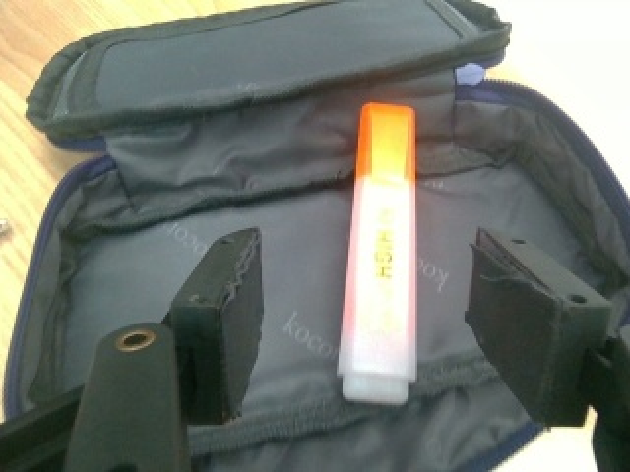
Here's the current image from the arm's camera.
As far as I can tell, the orange highlighter is 0.137 m from the camera.
The orange highlighter is approximately 0.023 m in width.
As the crow flies, the orange highlighter at <378, 360> to the pencil case at <213, 103> is 0.123 m.
